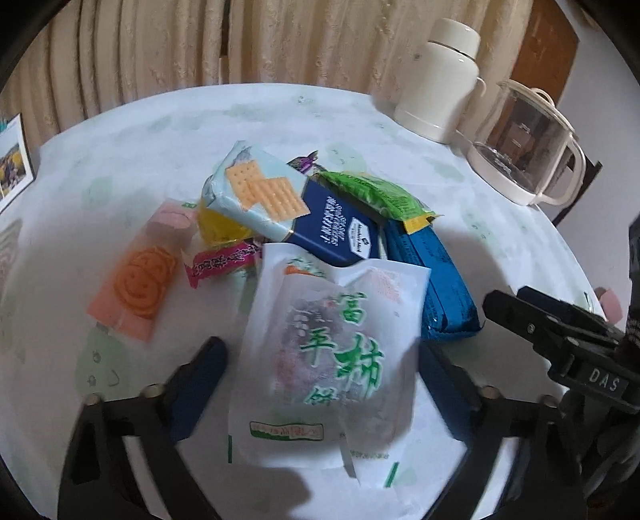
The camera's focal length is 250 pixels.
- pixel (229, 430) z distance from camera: 91mm
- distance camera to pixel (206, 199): 103mm
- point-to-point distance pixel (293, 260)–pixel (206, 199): 52mm
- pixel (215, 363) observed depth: 96mm
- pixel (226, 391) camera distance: 102mm
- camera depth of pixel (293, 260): 118mm
